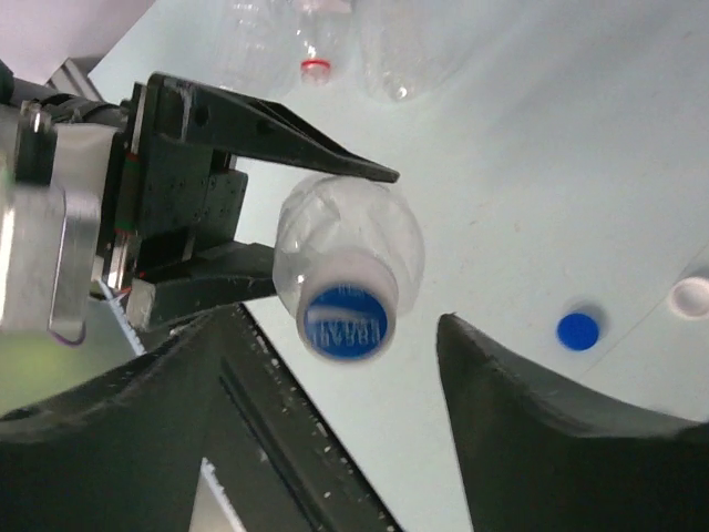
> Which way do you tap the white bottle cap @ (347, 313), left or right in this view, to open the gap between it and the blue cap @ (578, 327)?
Left.
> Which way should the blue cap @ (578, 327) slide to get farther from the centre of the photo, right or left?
Right.
